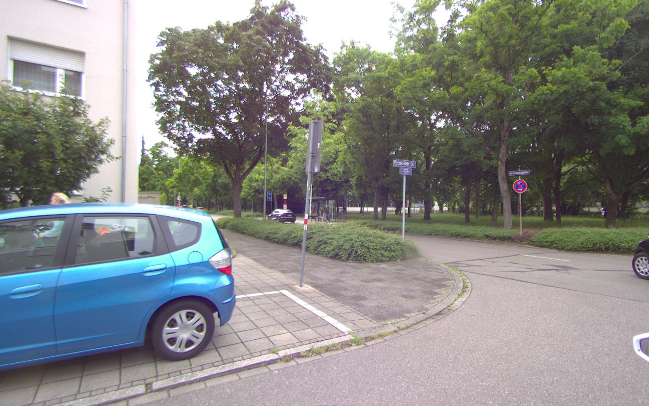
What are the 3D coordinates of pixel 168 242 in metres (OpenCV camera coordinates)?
(-1.60, 0.36, 3.36)

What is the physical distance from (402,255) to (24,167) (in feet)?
31.6

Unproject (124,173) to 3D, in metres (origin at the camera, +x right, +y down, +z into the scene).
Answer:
(-6.52, -1.00, 10.73)

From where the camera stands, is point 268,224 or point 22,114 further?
point 268,224

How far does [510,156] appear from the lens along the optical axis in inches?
853

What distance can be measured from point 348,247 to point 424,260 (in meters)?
2.20

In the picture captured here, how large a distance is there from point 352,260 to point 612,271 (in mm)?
6378

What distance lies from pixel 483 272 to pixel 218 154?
751 inches

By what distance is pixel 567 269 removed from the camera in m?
8.57

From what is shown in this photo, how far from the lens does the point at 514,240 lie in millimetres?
15448

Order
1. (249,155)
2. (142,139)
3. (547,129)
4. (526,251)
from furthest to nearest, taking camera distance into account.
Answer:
(142,139), (249,155), (547,129), (526,251)

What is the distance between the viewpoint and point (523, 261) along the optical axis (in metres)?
9.76

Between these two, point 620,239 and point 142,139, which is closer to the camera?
point 620,239

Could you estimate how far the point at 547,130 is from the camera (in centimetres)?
1960

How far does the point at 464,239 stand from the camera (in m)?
16.3

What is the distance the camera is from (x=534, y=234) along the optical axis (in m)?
14.8

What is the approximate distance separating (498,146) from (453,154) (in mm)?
4106

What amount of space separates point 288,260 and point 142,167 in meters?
74.9

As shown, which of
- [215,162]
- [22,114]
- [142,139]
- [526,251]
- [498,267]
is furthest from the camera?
[142,139]

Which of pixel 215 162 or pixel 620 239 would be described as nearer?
pixel 620 239

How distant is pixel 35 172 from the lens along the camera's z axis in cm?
725

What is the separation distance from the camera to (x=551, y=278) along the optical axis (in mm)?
7322

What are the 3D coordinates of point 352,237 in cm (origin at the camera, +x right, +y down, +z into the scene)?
(75, 90, 986)
